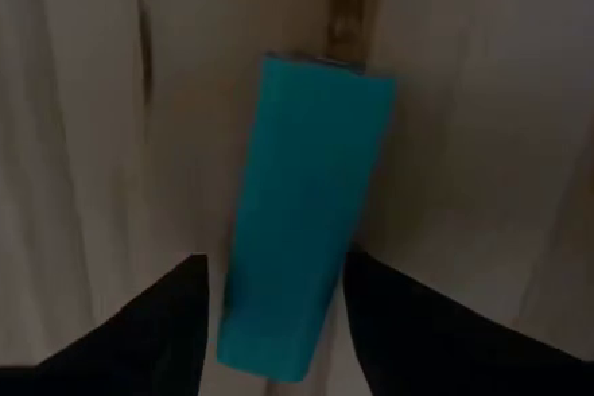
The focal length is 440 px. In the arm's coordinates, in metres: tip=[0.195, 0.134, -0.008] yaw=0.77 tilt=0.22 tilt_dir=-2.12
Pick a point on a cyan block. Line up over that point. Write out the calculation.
Cyan block: at (306, 206)
Where the gripper would land: (281, 272)
Offset right in the image ≈ 0.006 m
Offset up in the image ≈ 0.026 m
Image right, in the arm's axes = (cos(yaw), sin(yaw)) = (cos(0.77), sin(0.77)) = (0.718, 0.696)
Image up, in the arm's axes = (-sin(yaw), cos(yaw)) = (-0.696, 0.718)
Move = offset right × image right + offset up × image up = 0.006 × (0.718, 0.696) + 0.026 × (-0.696, 0.718) = (-0.014, 0.023) m
New position = tip + move = (0.195, 0.134) + (-0.014, 0.023) = (0.181, 0.157) m
Length of the move = √((-0.014)² + 0.023²) = 0.027 m
Lined up to begin with (within 0.02 m)? 0.027 ≥ 0.02, so no
